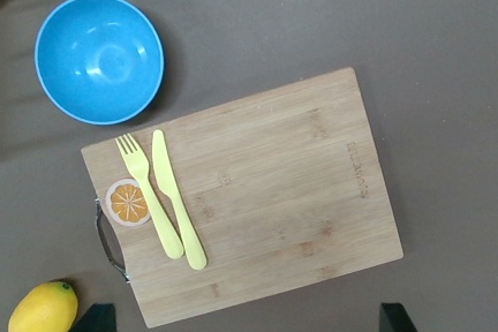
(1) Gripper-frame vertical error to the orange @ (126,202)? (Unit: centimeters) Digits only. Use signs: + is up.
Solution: -3.7
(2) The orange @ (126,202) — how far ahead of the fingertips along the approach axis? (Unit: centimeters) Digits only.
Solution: 35.5
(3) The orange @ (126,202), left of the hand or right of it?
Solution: left
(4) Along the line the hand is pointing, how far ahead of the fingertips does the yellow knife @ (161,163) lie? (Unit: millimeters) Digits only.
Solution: 354
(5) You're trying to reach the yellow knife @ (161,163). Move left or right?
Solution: left
